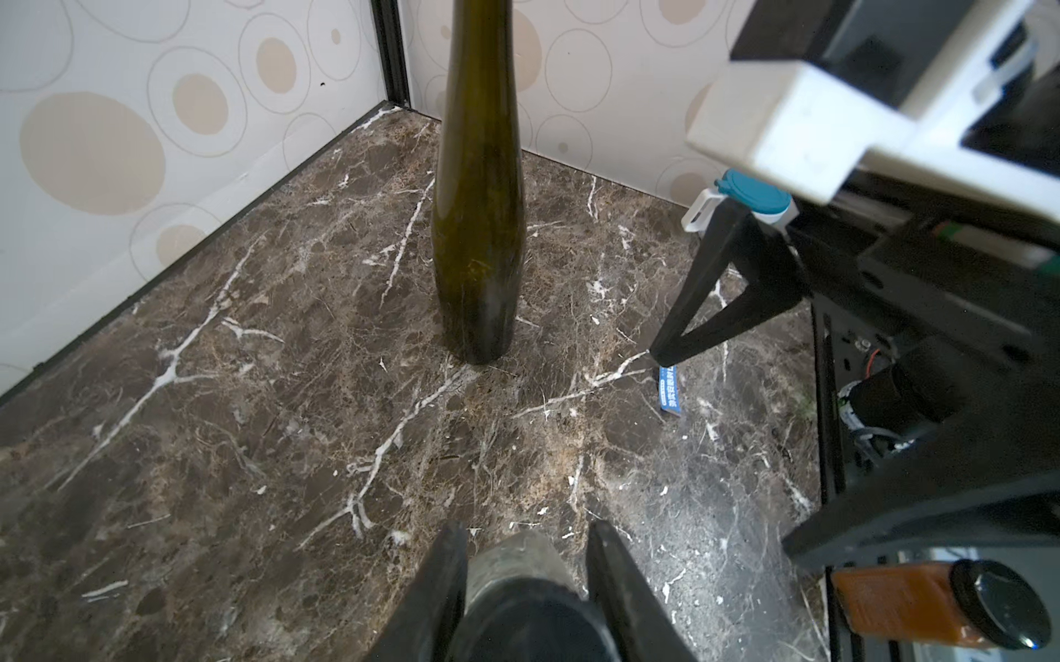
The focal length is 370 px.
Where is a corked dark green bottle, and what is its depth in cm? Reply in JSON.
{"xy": [480, 224], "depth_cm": 25.1}
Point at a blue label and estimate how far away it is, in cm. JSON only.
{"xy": [664, 403], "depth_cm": 38.2}
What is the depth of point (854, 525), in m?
0.104
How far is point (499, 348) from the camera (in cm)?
37.7
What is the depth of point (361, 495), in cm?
31.1
